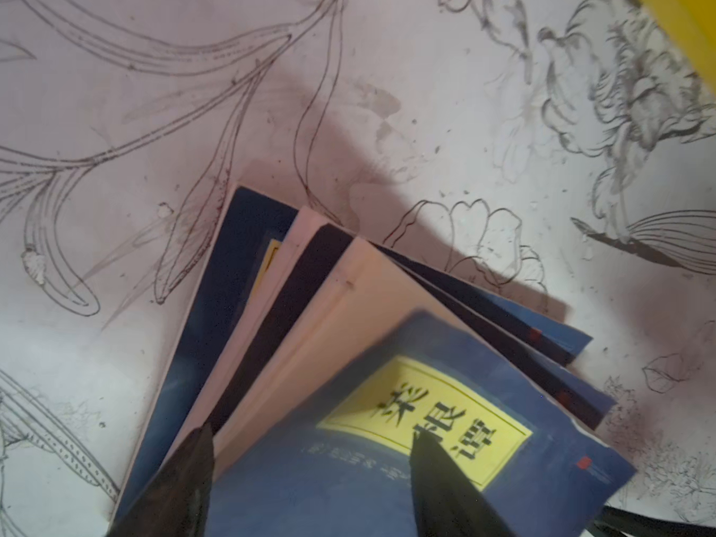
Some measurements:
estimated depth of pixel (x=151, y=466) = 11.6 cm
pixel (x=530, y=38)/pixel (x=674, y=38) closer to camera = pixel (x=530, y=38)
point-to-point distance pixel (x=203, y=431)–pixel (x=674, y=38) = 25.6 cm
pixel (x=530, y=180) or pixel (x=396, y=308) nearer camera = pixel (x=396, y=308)
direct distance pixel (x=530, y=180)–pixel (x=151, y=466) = 18.7 cm
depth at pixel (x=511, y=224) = 17.5 cm
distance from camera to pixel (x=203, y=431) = 8.9 cm
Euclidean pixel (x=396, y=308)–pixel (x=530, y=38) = 13.0 cm
